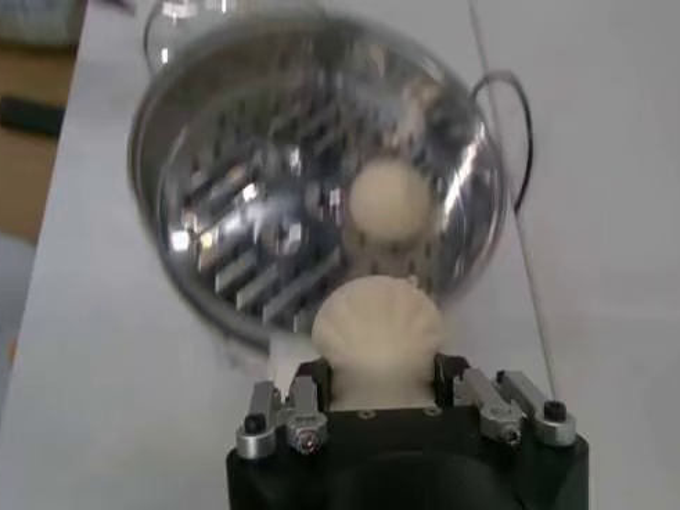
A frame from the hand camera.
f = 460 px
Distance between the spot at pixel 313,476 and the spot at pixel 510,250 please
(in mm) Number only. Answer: 531
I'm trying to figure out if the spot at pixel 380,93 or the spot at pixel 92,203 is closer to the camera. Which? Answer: spot at pixel 380,93
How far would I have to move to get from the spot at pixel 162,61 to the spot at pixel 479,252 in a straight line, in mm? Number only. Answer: 520
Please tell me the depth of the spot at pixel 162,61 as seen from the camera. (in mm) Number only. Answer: 634
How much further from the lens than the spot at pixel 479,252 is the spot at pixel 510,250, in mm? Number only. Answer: 257
